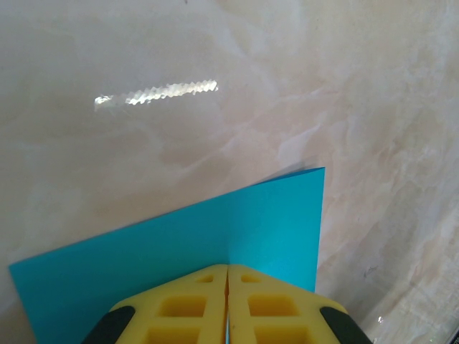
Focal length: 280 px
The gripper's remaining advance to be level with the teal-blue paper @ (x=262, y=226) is 0.3 inches.
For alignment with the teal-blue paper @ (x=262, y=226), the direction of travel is right.
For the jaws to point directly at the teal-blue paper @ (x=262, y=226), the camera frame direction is up.
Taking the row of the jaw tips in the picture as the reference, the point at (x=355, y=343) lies below it.
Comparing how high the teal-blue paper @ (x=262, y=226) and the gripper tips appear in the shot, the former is higher.
